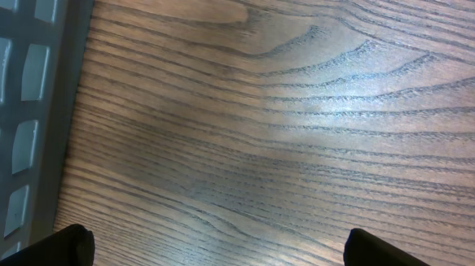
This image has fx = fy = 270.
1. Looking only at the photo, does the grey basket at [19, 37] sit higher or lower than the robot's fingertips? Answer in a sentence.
The grey basket at [19, 37] is higher in the photo.
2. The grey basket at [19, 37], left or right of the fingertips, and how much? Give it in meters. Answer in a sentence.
Lining my fingers up with the grey basket takes a sideways move of 0.077 m left.
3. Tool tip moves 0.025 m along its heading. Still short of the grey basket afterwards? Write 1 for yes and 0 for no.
1
